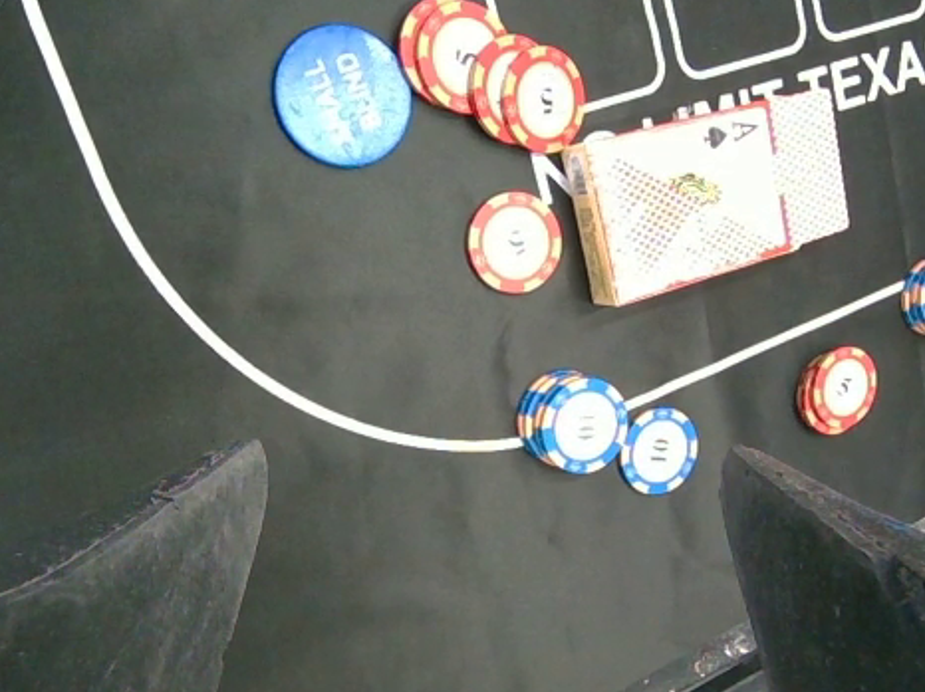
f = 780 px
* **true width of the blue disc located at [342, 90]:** 4.8 cm
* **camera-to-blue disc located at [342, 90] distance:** 27.6 cm
